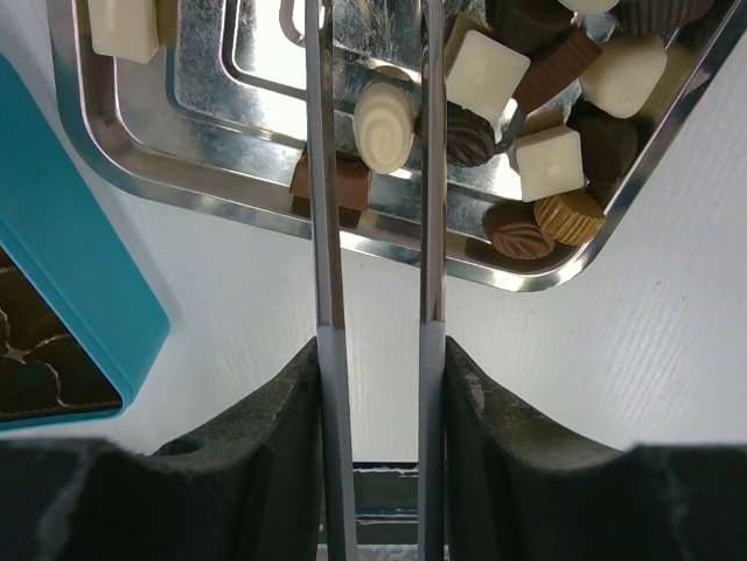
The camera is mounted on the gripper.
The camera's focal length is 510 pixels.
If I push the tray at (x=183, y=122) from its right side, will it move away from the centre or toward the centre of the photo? away from the centre
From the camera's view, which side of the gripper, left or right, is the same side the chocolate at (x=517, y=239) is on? right
